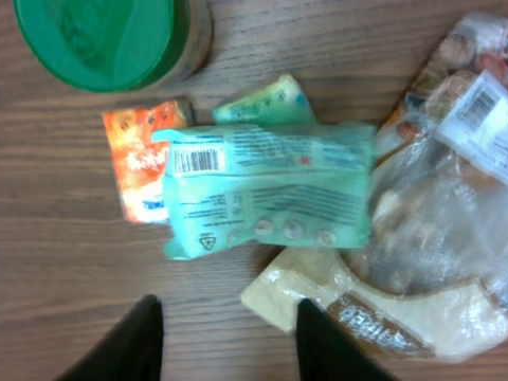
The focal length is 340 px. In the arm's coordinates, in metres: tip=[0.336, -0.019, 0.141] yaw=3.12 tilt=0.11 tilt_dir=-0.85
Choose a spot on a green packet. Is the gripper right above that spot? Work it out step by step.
Green packet: pixel (268, 185)
Going straight down, the gripper lands at: (251, 199)
Error right in the image ≈ 0.008 m
Error up in the image ≈ 0.007 m
Image right, in the arm's axes = (cos(yaw), sin(yaw)) = (cos(3.12), sin(3.12)) = (-1.000, 0.022)
Image up, in the arm's axes = (-sin(yaw), cos(yaw)) = (-0.022, -1.000)
Move = error right * image right + error up * image up = 0.008 * (-1.000, 0.022) + 0.007 * (-0.022, -1.000) = (-0.008, -0.007) m
Goal = tip + move = (0.336, -0.019) + (-0.008, -0.007) = (0.328, -0.026) m
Distance to move = sqrt((-0.008)^2 + (-0.007)^2) = 0.011 m
Lined up (within 0.02 m)? 0.011 < 0.02, so yes
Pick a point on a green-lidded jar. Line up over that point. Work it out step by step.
Green-lidded jar: pixel (115, 46)
Going straight down, the gripper lands at: (251, 199)
Error right in the image ≈ -0.056 m
Error up in the image ≈ 0.073 m
Image right, in the arm's axes = (cos(yaw), sin(yaw)) = (cos(3.12), sin(3.12)) = (-1.000, 0.022)
Image up, in the arm's axes = (-sin(yaw), cos(yaw)) = (-0.022, -1.000)
Move = error right * image right + error up * image up = -0.056 * (-1.000, 0.022) + 0.073 * (-0.022, -1.000) = (0.054, -0.074) m
Goal = tip + move = (0.336, -0.019) + (0.054, -0.074) = (0.390, -0.093) m
Distance to move = sqrt(0.054^2 + (-0.074)^2) = 0.092 m
Lined up already (within 0.02 m)? 0.092 >= 0.02, so no
